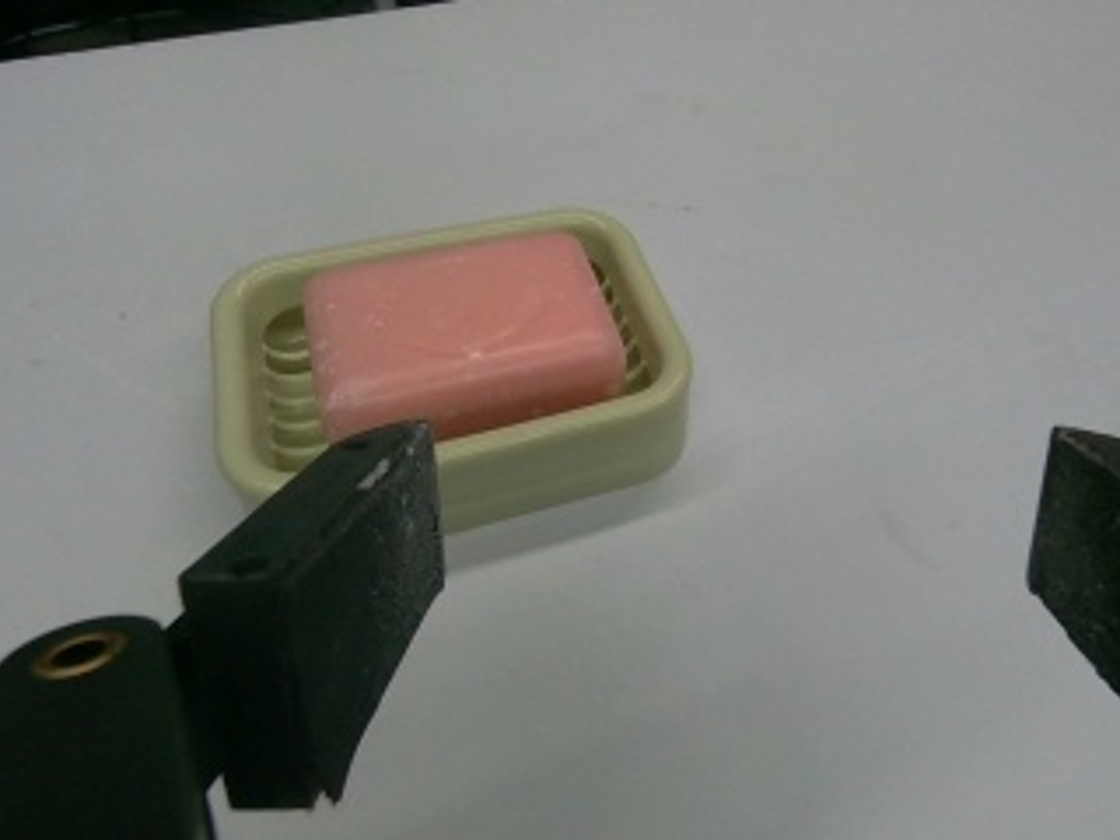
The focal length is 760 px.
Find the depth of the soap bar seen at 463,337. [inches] Roughly 7.5 in.
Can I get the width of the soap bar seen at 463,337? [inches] Roughly 2.9 in.
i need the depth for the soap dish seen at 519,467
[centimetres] Roughly 19.6 cm.
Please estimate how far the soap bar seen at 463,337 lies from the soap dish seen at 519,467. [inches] Roughly 1.4 in.
